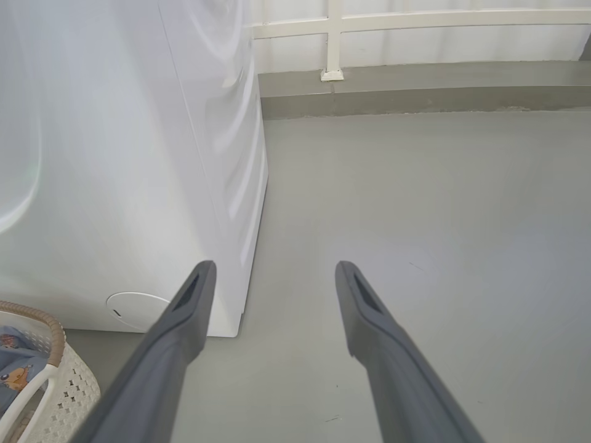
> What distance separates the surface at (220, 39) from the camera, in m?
roughly 0.308 meters
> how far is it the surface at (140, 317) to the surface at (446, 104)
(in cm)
roughly 90.3 centimeters
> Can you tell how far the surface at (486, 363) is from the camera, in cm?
roughly 38.2 centimeters
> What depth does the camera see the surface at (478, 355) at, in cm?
roughly 39.0 centimeters
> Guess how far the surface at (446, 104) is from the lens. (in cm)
roughly 86.0 centimeters
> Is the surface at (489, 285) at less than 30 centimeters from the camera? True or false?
false
